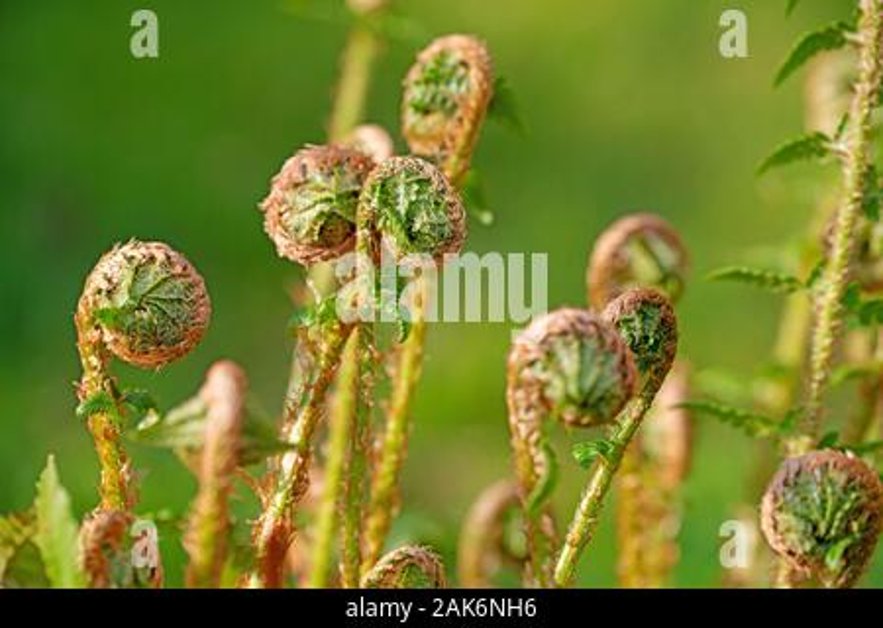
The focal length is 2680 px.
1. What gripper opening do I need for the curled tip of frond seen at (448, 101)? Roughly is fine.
About 0.02 m.
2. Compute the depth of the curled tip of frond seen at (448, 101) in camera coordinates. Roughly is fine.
About 0.76 m.
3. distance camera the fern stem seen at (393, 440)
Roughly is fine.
About 0.76 m.
